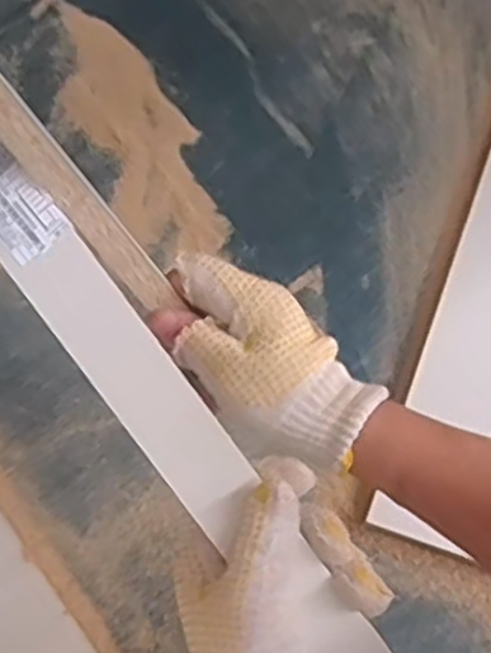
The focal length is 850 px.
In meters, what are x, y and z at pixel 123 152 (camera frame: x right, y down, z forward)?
(-0.111, -0.152, 0.809)

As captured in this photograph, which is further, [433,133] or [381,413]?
[433,133]

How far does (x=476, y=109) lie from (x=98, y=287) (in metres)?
0.541

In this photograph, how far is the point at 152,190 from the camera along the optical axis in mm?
805

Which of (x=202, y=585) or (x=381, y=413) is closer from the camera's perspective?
(x=202, y=585)

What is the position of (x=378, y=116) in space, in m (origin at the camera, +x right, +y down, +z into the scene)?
(0.123, -0.190, 0.845)

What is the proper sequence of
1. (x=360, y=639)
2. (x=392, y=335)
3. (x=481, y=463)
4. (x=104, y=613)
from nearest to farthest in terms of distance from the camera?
(x=360, y=639)
(x=481, y=463)
(x=104, y=613)
(x=392, y=335)

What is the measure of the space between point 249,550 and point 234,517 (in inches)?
0.92

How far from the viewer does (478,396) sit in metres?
0.740

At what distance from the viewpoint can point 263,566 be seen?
383 millimetres

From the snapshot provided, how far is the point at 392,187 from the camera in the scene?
81.2 cm

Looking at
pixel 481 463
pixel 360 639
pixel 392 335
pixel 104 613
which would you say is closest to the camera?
pixel 360 639

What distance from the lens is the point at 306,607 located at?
1.294ft

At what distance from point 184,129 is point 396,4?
0.243 metres

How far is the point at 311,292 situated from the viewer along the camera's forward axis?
765 mm

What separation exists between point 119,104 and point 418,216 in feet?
0.963

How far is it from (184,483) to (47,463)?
33.3 cm

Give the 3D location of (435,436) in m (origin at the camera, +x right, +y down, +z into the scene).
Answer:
(0.104, 0.061, 0.466)

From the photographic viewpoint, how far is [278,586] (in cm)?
38.4

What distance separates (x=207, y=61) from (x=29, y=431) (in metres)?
0.393

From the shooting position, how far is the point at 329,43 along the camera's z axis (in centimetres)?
87.2

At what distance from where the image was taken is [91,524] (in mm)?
700

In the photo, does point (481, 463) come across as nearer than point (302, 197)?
Yes
